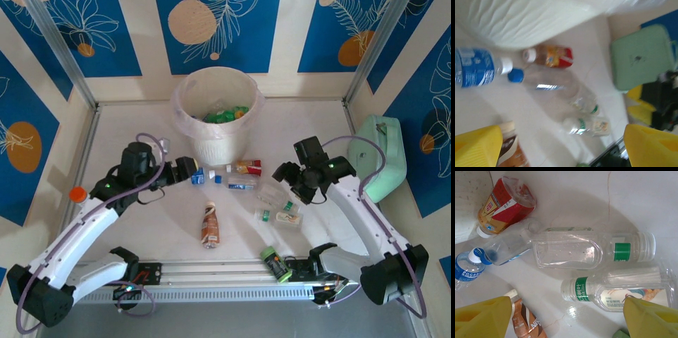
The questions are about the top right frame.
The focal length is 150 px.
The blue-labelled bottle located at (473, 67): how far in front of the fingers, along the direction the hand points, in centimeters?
13.0 cm

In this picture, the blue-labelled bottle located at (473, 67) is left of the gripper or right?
Left

